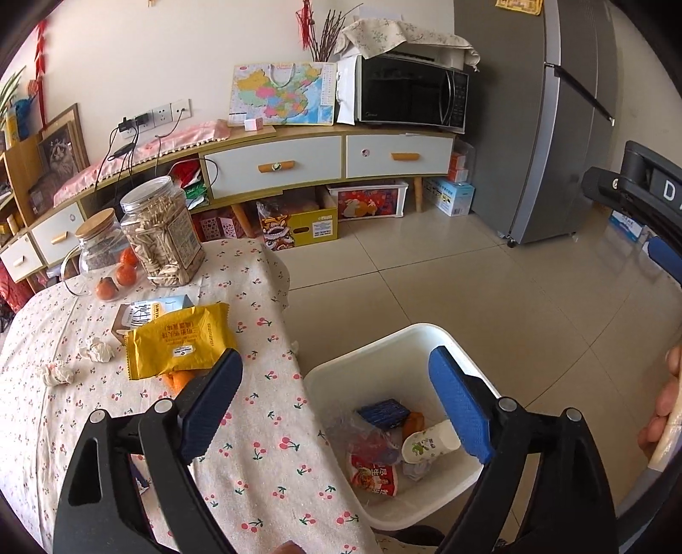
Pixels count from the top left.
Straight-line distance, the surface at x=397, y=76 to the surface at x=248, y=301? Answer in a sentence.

The estimated distance from the surface at x=248, y=301 to the surface at x=397, y=76 is 32.4 inches.

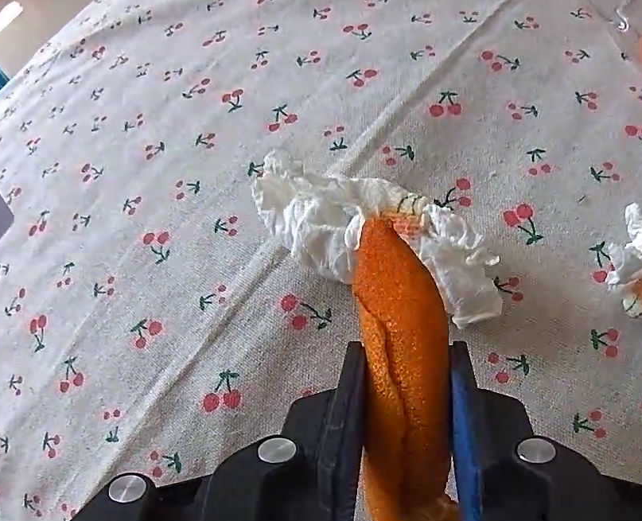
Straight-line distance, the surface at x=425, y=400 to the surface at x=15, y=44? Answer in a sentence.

The estimated distance from the surface at x=15, y=44 to the surface at x=425, y=400 is 64.2 inches.

